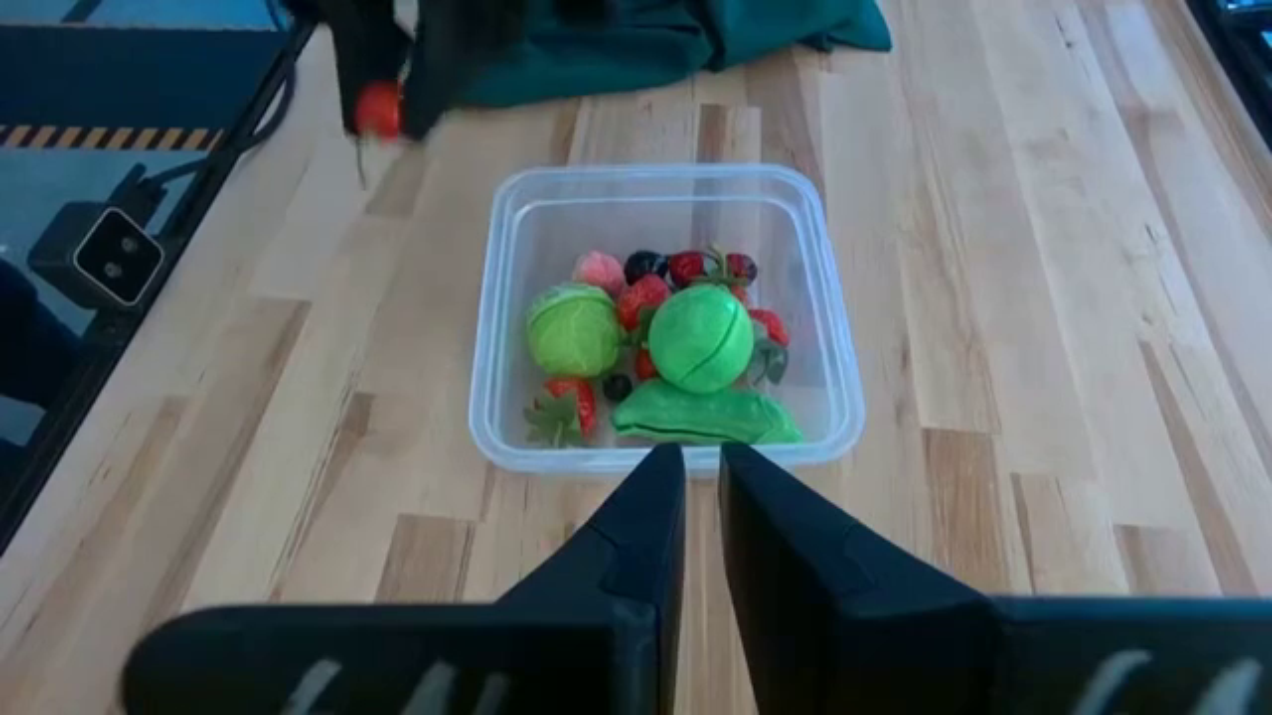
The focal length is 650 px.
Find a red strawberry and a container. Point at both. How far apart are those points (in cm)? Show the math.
Red strawberry: pixel (642, 296), depth ≈ 34.0 cm
Container: pixel (744, 207), depth ≈ 41.9 cm
Gap across the image ≈ 9.3 cm
Depth gap = 41.9 − 34.0 = 7.9 cm
Total distance = √(gap across the image² + depth gap²) = √(9.3² + 7.9²) = 12.2 cm
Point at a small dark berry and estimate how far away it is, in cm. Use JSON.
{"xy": [617, 386], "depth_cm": 34.0}
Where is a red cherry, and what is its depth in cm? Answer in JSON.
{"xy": [382, 100], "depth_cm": 26.7}
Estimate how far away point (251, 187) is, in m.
0.427
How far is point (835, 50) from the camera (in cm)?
50.5
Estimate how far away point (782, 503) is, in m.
0.081
